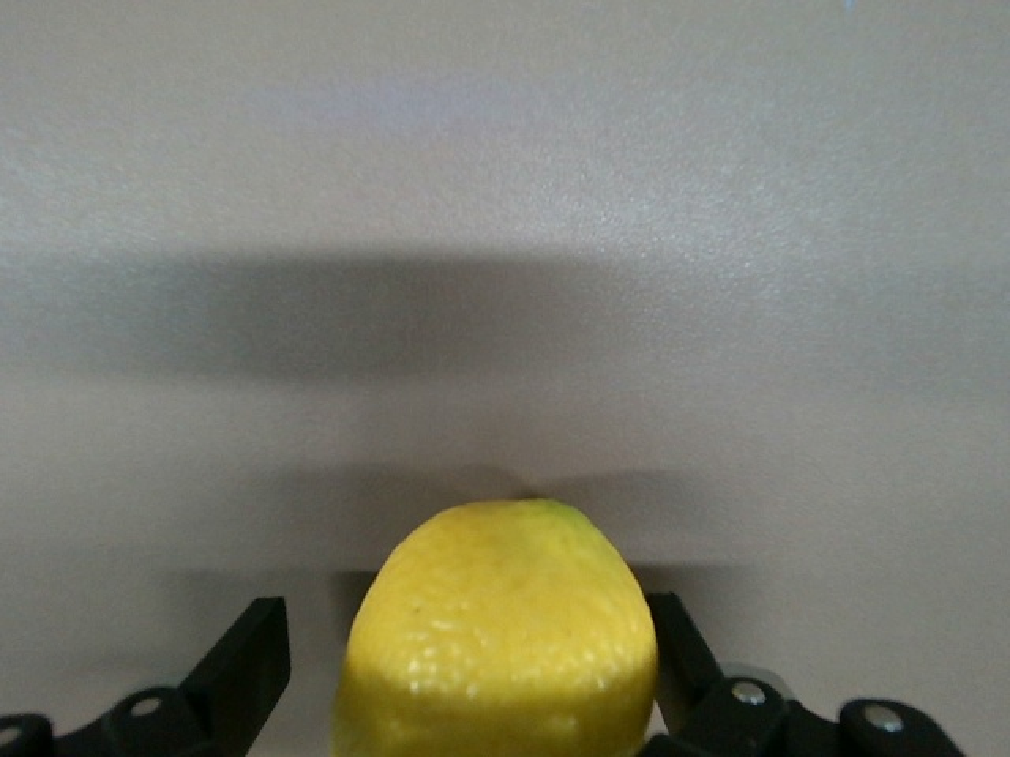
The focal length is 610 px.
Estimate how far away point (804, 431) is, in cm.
14.5
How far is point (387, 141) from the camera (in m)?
0.137
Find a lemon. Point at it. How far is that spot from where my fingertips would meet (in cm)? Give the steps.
Where the fingertips would meet: at (468, 603), depth ≈ 16.4 cm
Lemon: at (502, 639), depth ≈ 11.1 cm
Forward = object depth − fingertip depth = 11.1 − 16.4 = -5.3 cm
Right of the fingertips ≈ 1.0 cm
Down from the fingertips ≈ -1.3 cm
Distance = √(forward² + right² + down²) = √((-5.3)² + 1.0² + (-1.3)²) = 5.5 cm
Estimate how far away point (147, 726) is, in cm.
9.8
